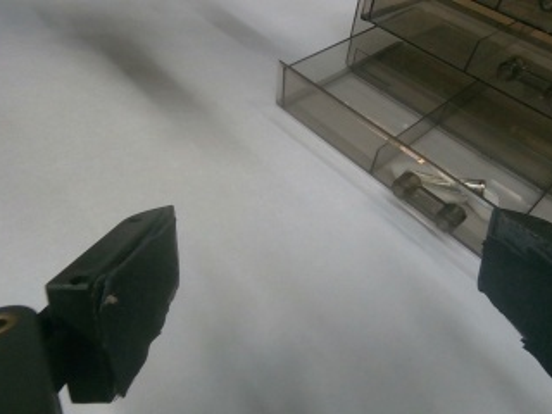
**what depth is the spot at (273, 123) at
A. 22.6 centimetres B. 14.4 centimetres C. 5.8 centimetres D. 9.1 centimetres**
A

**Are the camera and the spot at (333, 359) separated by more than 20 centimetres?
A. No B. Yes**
A

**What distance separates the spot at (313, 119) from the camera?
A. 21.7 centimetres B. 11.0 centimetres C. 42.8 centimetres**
A

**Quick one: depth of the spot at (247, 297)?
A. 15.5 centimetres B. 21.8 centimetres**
A

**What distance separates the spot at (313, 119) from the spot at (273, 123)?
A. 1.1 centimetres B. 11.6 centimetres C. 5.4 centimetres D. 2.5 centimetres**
D

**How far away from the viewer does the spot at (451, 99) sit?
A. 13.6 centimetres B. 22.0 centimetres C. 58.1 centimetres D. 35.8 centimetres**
B

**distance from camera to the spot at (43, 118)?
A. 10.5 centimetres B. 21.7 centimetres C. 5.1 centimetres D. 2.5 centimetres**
B

